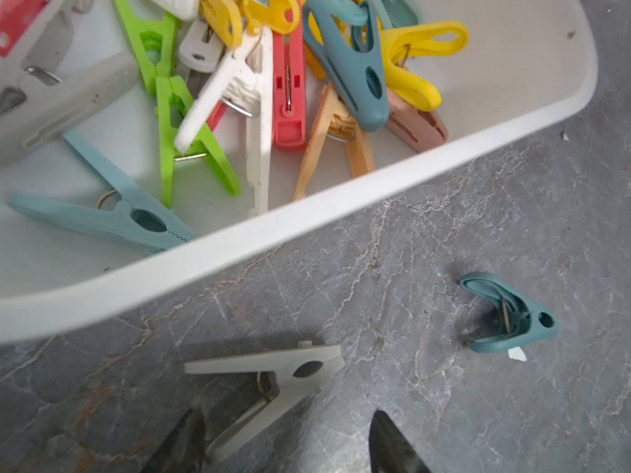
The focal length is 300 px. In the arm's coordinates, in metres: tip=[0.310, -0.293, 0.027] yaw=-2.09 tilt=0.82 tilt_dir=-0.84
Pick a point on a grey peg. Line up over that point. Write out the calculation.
Grey peg: pixel (286, 386)
Where the gripper would land: (273, 414)
Offset right in the picture: about 0.004 m
Offset up in the picture: about 0.008 m
Picture right, in the arm's axes = (cos(yaw), sin(yaw)) = (cos(-2.09), sin(-2.09)) = (-0.496, -0.868)
Picture up, in the arm's axes = (-sin(yaw), cos(yaw)) = (0.868, -0.496)
Move = offset right * picture right + offset up * picture up = 0.004 * (-0.496, -0.868) + 0.008 * (0.868, -0.496) = (0.005, -0.007) m
Goal = tip + move = (0.310, -0.293) + (0.005, -0.007) = (0.315, -0.300) m
Length of the move = sqrt(0.005^2 + (-0.007)^2) = 0.009 m
Lined up already (within 0.02 m)? 0.009 < 0.02, so yes
